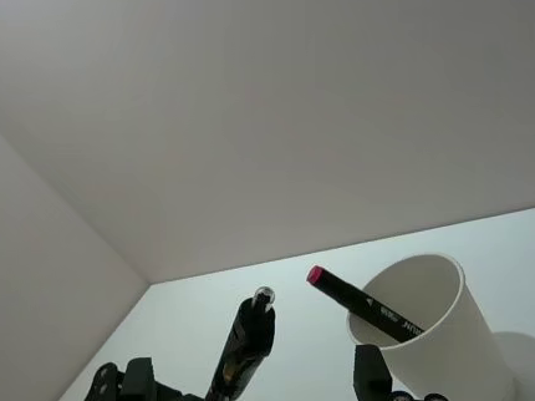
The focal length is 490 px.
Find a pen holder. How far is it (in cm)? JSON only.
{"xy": [453, 359], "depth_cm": 31.1}
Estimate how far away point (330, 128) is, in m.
0.554
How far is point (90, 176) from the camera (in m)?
0.922
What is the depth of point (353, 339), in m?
0.340
